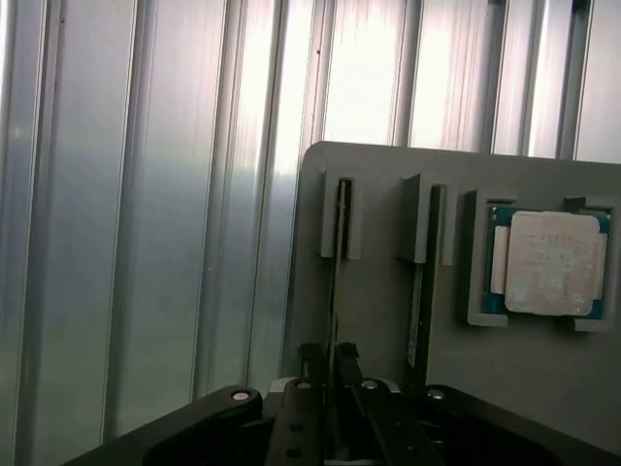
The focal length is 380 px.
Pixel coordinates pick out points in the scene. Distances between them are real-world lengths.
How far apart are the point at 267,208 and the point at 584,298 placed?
0.464 feet

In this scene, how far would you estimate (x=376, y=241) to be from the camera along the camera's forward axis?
16.9 centimetres

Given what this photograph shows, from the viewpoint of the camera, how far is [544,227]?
15.7 centimetres

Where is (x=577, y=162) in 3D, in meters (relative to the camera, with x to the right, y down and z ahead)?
(0.123, -0.034, 0.173)

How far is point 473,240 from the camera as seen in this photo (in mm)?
160

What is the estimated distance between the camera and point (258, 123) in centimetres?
17.3

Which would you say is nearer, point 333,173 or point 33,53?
point 333,173

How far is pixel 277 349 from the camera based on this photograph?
175mm

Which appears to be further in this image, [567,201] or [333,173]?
[567,201]

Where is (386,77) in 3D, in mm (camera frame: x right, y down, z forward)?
(35, -74, 175)

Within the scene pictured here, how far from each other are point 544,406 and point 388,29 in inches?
7.37

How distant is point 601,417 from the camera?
0.17m

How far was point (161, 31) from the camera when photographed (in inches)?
6.74

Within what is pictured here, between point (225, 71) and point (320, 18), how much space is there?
5.0cm

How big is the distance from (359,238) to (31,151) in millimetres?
152

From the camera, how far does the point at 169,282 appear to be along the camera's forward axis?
173 mm

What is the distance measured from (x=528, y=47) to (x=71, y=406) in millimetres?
269

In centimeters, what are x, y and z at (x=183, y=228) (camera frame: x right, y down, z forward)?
(-5.7, -0.4, 17.3)

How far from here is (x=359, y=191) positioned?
145 mm

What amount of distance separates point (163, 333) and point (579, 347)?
19.0cm
